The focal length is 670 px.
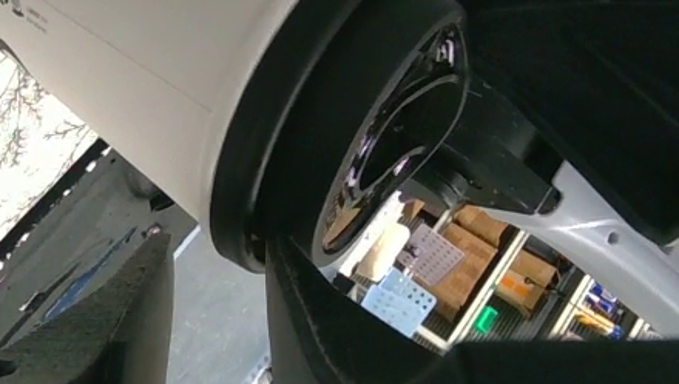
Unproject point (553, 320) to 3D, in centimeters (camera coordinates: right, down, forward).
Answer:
(113.3, 68.7, 385.9)

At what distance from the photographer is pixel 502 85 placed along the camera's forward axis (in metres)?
0.182

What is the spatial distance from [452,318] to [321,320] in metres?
3.817

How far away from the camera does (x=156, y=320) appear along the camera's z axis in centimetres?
11.1

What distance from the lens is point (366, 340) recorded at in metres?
0.087

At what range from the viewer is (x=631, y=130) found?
0.555 ft

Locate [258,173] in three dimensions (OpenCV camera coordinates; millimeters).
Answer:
(-16, -4, 131)

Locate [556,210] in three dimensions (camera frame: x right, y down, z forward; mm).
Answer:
(92, 7, 307)

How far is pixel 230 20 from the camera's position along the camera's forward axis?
0.426 ft

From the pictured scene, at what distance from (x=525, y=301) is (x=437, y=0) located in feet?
12.983

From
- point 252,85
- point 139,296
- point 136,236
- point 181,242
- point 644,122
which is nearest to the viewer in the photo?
point 139,296

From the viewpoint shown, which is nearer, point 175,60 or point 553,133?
point 175,60

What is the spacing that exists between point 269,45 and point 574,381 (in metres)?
0.101

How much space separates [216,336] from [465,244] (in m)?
3.527

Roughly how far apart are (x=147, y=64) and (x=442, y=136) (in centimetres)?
7.8

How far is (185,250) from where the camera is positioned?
1.317 ft

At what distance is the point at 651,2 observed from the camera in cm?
15.3

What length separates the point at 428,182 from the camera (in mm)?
298

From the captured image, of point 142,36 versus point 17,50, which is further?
point 17,50

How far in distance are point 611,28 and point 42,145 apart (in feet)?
0.649

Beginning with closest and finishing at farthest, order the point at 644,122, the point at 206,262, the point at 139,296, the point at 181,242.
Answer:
the point at 139,296
the point at 644,122
the point at 181,242
the point at 206,262

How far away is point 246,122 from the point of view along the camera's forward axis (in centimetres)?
12.7

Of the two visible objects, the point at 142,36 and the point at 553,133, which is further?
the point at 553,133
